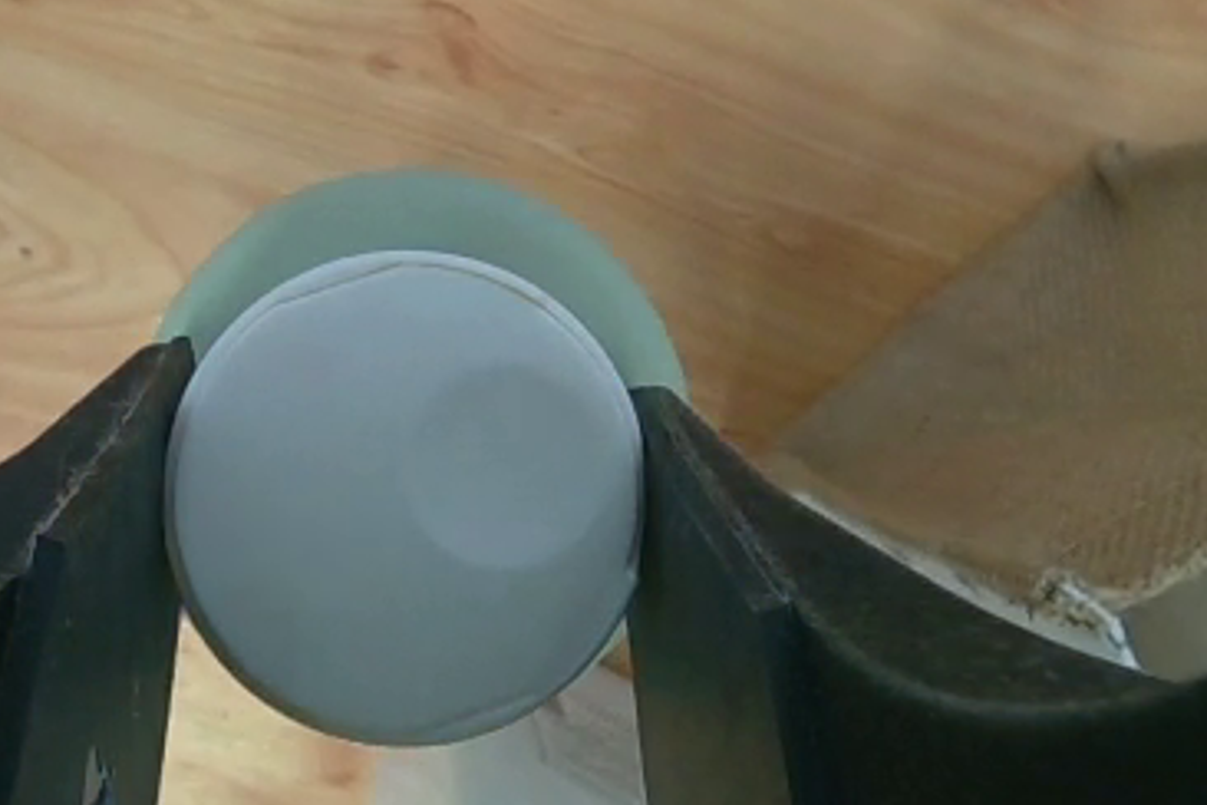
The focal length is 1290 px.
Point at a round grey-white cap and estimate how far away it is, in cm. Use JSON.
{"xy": [403, 496], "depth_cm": 12.4}
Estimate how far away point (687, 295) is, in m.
0.337
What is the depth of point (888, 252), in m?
0.338
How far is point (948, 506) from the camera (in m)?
0.243
